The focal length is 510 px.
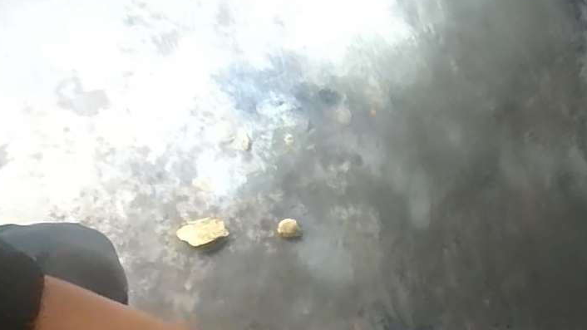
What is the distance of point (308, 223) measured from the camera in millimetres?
724

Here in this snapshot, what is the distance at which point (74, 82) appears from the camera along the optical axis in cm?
82.3

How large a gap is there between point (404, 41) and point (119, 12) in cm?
48.0

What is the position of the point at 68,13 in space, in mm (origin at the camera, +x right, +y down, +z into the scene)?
(-387, -260, 873)

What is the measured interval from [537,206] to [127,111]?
2.084ft

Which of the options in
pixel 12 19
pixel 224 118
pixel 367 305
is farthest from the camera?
pixel 12 19

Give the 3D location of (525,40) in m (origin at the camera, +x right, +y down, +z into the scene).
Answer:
(0.376, -0.203, 0.830)

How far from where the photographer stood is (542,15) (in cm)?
83.7

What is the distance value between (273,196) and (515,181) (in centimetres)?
36.4

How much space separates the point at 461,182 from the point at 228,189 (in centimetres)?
34.5

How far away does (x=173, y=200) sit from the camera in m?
0.73

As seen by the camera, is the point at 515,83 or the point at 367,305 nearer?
the point at 367,305

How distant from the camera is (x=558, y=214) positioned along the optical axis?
0.75 metres

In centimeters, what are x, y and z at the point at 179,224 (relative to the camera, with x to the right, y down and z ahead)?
(-16.1, 8.4, 71.5)

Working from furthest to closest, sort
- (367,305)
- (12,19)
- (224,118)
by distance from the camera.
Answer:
(12,19) → (224,118) → (367,305)

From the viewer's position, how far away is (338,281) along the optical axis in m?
0.70

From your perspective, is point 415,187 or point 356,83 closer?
point 415,187

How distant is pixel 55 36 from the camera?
0.87 metres

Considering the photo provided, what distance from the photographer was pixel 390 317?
703 millimetres

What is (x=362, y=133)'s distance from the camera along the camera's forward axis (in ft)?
2.60

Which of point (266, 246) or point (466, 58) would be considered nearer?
point (266, 246)

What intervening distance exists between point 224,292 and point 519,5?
67.1cm

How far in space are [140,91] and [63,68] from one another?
14.2cm
